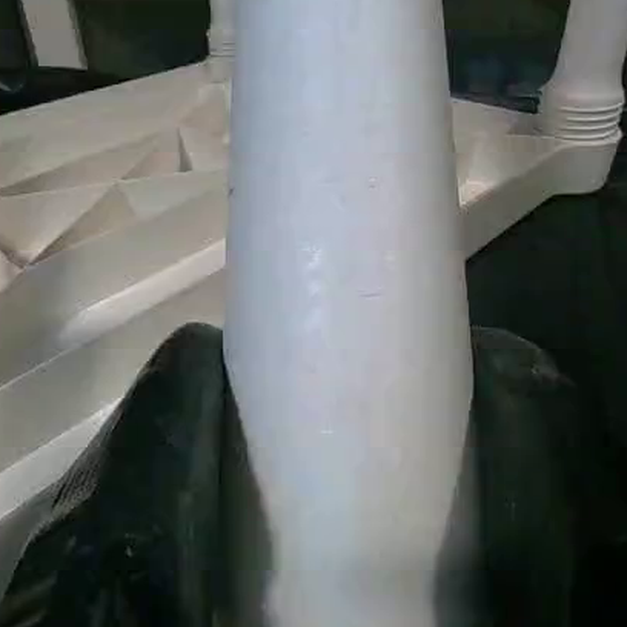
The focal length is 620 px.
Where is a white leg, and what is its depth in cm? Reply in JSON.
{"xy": [349, 338], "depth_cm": 8.5}
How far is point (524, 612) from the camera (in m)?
0.069
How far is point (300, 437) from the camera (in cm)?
8.4
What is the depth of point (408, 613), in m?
0.078
